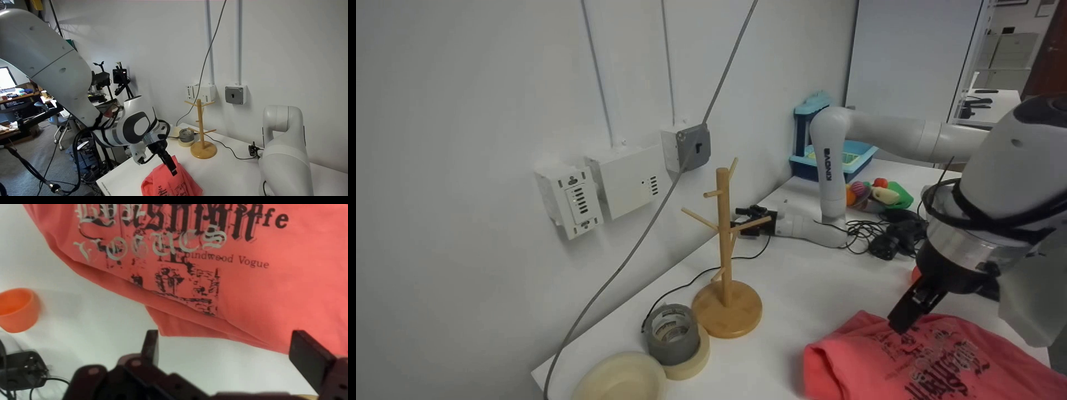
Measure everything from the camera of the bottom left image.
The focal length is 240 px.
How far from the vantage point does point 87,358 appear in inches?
16.09

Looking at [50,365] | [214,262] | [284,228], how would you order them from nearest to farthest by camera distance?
[284,228], [214,262], [50,365]

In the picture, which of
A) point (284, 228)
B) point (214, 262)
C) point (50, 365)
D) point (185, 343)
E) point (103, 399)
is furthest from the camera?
point (50, 365)

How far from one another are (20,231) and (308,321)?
1.154 ft

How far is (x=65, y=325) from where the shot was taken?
0.38 m

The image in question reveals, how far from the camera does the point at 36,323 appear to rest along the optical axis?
1.265ft

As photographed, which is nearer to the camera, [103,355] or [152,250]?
[152,250]

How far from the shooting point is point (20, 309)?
350 mm

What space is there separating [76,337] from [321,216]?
35.9cm

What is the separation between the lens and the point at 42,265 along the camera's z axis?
13.05 inches

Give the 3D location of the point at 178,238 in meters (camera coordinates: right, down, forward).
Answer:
(0.005, -0.064, 0.247)

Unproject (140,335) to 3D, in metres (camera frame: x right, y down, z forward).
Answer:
(-0.051, 0.051, 0.368)

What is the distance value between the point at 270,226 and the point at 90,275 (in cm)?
20.0

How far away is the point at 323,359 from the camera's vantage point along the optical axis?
0.406 ft

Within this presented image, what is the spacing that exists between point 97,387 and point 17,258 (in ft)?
1.01

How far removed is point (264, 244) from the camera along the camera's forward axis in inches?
9.17

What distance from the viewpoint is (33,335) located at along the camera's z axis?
1.308 ft

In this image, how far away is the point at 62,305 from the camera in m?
0.36

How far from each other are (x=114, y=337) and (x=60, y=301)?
9.4 cm

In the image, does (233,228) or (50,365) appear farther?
(50,365)

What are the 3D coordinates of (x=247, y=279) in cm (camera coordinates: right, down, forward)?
(7.4, -2.3, 24.5)

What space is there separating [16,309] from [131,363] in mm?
311

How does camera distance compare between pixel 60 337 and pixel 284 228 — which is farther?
pixel 60 337
